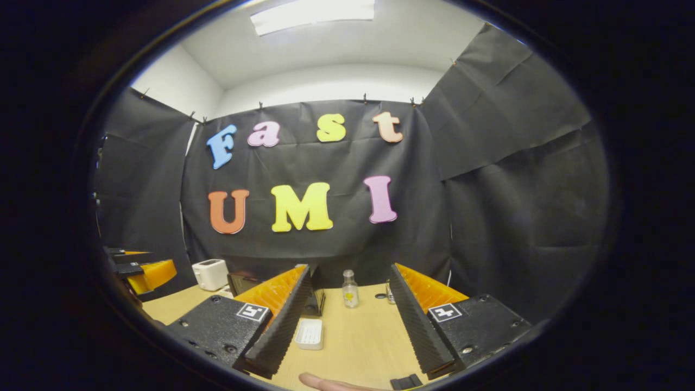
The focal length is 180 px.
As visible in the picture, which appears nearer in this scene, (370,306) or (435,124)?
(370,306)

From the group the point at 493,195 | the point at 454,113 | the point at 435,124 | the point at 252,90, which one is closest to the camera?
the point at 493,195

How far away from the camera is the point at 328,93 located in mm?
1262

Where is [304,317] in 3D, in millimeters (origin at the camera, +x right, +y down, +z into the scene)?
(-169, 514, 506)

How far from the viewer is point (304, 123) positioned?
1.088 metres

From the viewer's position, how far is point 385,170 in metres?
1.021

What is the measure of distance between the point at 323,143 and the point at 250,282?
967mm

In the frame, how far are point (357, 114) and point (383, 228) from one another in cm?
90.7

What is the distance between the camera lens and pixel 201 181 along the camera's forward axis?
0.843m

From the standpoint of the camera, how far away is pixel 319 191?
999mm

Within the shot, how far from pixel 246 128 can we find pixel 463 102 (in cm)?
138.2

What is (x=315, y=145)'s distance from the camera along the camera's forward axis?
3.470 ft

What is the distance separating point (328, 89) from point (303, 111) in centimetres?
45.1

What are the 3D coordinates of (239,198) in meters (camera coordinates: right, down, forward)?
(-0.669, -0.004, 0.919)

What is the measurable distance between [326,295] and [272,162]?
934 millimetres

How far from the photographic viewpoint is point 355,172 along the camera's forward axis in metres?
1.022

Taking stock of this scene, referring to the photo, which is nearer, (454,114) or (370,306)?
(370,306)

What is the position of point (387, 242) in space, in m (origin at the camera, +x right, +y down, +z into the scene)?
(0.222, 0.280, 0.946)

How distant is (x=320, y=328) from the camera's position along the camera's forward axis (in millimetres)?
410

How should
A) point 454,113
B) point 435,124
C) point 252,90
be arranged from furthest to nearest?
point 252,90 → point 435,124 → point 454,113

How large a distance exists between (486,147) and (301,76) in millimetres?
1815

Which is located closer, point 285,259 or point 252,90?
point 285,259

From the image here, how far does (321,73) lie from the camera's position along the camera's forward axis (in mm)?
1385
